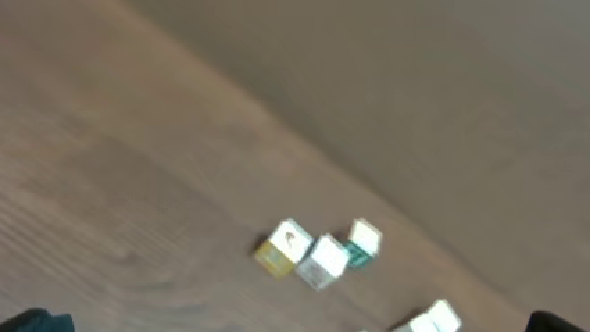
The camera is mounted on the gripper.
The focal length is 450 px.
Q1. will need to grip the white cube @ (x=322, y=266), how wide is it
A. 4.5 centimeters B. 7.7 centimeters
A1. A. 4.5 centimeters

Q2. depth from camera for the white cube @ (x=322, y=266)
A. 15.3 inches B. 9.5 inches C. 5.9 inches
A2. A. 15.3 inches

